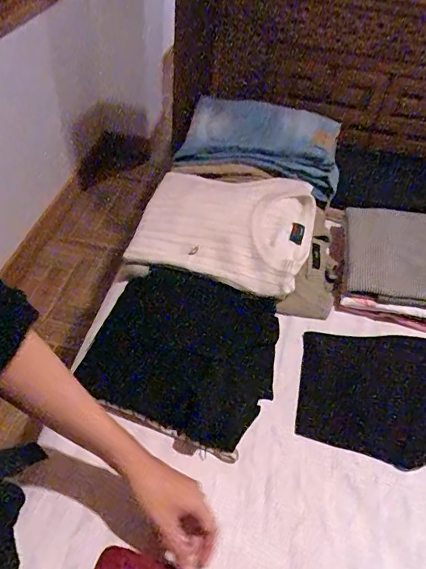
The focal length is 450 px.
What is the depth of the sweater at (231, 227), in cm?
77.1
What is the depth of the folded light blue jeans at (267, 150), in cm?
91.9
